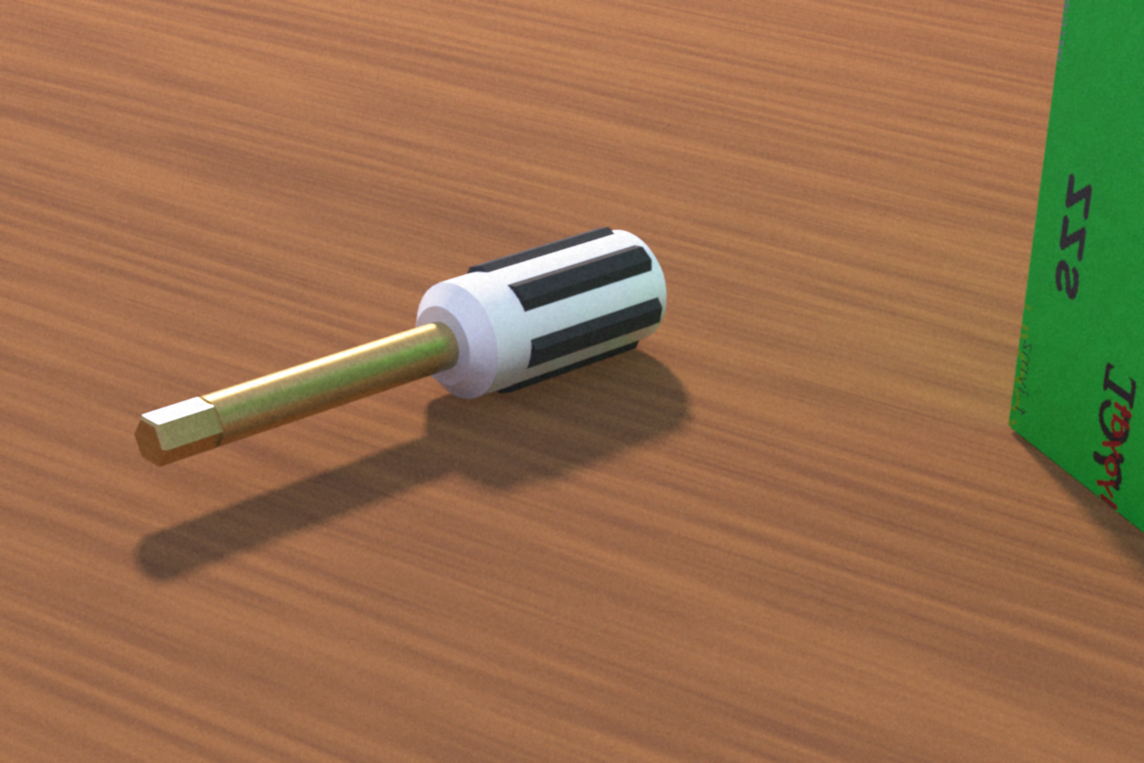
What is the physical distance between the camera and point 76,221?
0.446m

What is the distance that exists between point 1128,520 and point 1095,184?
0.049 m

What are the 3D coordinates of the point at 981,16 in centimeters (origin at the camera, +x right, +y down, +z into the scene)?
(10.1, -9.0, 60.8)

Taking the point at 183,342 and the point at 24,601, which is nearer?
the point at 24,601

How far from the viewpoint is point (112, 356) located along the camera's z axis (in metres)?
0.391

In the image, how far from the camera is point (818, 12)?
0.603m

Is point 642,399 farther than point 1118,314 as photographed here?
Yes

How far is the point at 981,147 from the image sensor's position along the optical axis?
0.512 meters

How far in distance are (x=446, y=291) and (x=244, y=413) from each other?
0.043m

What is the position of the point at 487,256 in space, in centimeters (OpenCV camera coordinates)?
(-1.5, -2.2, 44.0)

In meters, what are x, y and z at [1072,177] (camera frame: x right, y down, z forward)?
(0.073, -0.030, 0.358)

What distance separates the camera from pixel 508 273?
1.248ft

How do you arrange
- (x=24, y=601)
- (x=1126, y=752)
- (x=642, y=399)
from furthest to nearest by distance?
(x=642, y=399) > (x=24, y=601) > (x=1126, y=752)

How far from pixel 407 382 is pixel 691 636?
7.3cm

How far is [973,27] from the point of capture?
598 mm

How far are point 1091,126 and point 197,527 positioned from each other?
13.9 cm

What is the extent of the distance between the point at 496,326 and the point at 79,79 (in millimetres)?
188

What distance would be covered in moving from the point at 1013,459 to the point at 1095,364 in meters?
0.023

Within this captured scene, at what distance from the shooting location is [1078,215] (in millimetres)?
357

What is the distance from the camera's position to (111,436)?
0.365 meters

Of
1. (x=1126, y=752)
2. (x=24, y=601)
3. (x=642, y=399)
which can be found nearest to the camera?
(x=1126, y=752)

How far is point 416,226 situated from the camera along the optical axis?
45.2 cm
